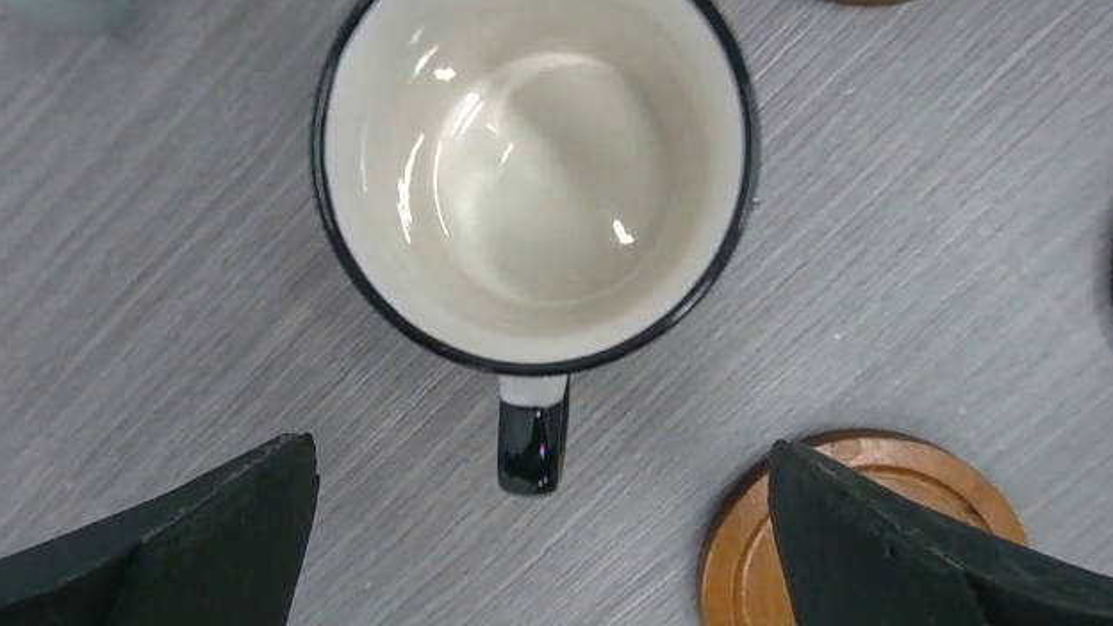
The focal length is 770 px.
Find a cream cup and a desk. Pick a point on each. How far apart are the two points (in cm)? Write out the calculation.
Cream cup: pixel (537, 141), depth ≈ 15.7 cm
Desk: pixel (65, 284), depth ≈ 26.8 cm
Gap across the image ≈ 16.9 cm
Depth gap = 26.8 − 15.7 = 11.1 cm
Straight-line distance = √(gap across the image² + depth gap²) = √(16.9² + 11.1²) = 20.2 cm
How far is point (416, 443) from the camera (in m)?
0.269
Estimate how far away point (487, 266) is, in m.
0.160
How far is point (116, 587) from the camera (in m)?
0.082
